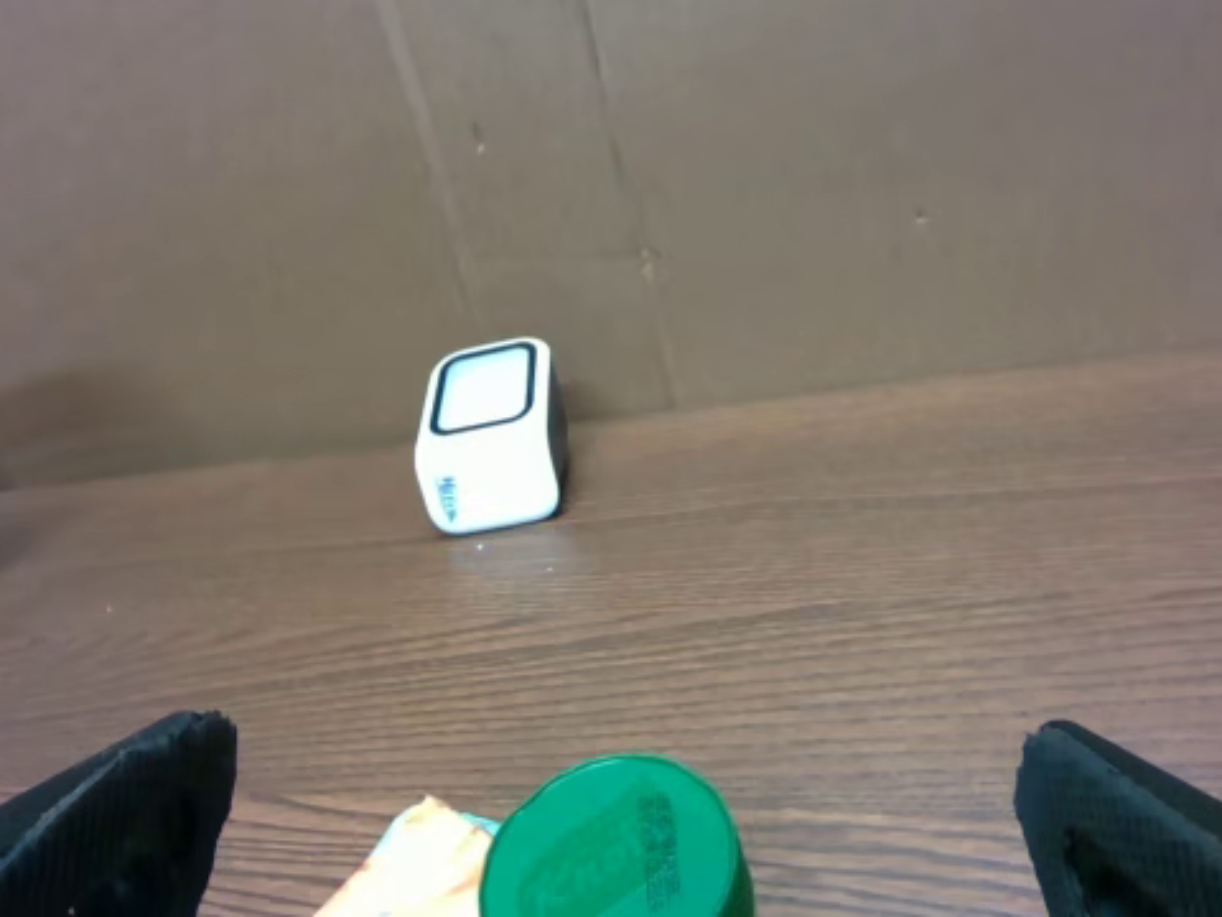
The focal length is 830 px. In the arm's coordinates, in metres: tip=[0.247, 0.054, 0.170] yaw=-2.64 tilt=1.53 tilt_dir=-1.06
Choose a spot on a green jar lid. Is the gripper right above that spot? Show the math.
Green jar lid: at (617, 844)
Where the gripper would land: below the image
Error right in the image ≈ -0.027 m
Error up in the image ≈ 0.069 m
Image right, in the arm's axes = (cos(yaw), sin(yaw)) = (cos(-2.64), sin(-2.64)) = (-0.877, -0.481)
Image up, in the arm's axes = (-sin(yaw), cos(yaw)) = (0.481, -0.877)
Move = error right · image right + error up · image up = -0.027 · (-0.877, -0.481) + 0.069 · (0.481, -0.877) = (0.057, -0.048) m
Target = tip + move = (0.247, 0.054) + (0.057, -0.048) = (0.304, 0.006) m
Distance to move = √(0.057² + (-0.048)²) = 0.075 m
Lined up (within 0.02 m)? 0.075 ≥ 0.02, so no
